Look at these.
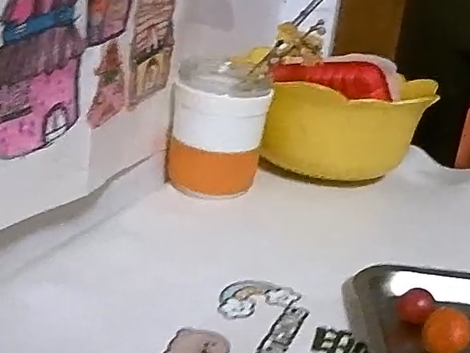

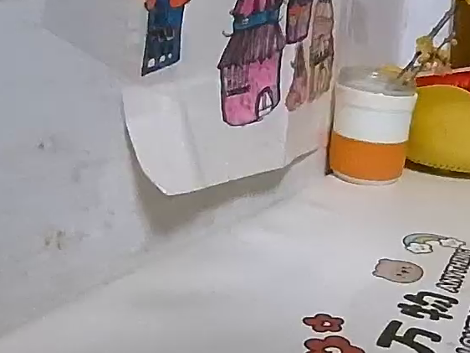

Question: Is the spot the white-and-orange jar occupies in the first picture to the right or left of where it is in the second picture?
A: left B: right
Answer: A

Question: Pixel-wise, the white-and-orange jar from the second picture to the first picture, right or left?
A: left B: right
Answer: A

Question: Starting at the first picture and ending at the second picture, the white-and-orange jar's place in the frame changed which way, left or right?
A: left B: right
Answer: B

